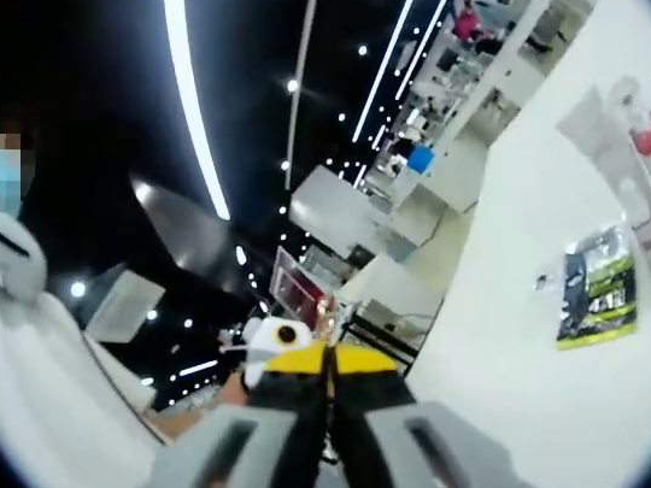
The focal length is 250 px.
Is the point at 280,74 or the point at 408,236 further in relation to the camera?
the point at 408,236

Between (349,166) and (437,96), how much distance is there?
2573 millimetres

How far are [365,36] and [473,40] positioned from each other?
189.2cm

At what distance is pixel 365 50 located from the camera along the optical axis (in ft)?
11.177

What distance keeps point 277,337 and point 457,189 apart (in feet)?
9.532

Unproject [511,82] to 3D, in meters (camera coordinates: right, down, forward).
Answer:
(1.488, -1.271, 1.282)

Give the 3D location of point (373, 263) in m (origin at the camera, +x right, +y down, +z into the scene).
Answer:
(0.409, 0.167, 2.147)

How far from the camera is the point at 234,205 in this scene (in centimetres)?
373.6

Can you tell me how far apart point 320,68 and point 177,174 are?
2.503 meters

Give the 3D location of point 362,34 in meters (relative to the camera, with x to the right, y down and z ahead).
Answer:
(0.583, -3.404, 3.026)

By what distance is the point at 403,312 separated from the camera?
1.976 metres

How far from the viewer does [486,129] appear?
2384 millimetres

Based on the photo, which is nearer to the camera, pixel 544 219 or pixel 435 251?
pixel 544 219

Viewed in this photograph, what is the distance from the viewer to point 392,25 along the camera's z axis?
129.24 inches

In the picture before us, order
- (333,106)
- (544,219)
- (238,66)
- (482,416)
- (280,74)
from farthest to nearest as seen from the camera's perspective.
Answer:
1. (333,106)
2. (280,74)
3. (238,66)
4. (544,219)
5. (482,416)

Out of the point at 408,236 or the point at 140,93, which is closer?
the point at 140,93

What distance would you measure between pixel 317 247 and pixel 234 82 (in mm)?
3833

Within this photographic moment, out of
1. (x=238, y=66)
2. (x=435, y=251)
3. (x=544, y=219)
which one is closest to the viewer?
(x=544, y=219)

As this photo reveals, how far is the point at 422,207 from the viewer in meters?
3.697

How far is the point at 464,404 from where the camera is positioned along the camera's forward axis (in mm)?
279

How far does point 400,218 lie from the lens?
3690 mm

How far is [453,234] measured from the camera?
2.815 meters

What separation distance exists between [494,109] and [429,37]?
3068mm
